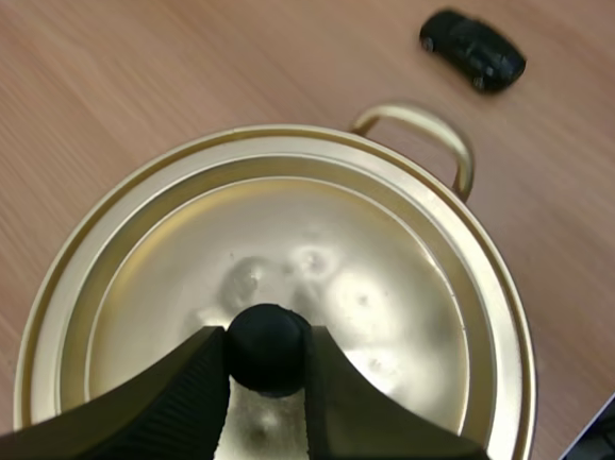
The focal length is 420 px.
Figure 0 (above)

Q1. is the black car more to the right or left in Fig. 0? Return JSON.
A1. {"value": "right"}

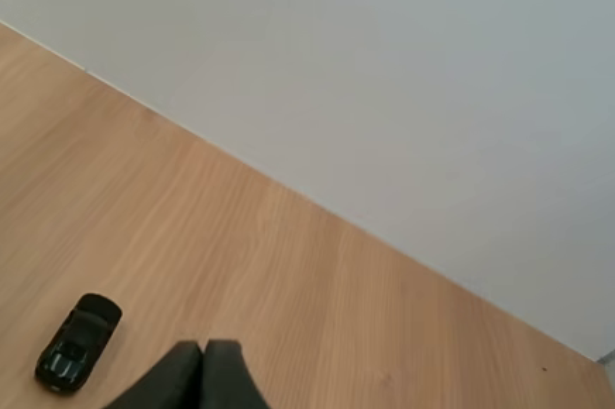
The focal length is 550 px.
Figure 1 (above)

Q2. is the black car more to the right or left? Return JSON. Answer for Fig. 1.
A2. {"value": "left"}

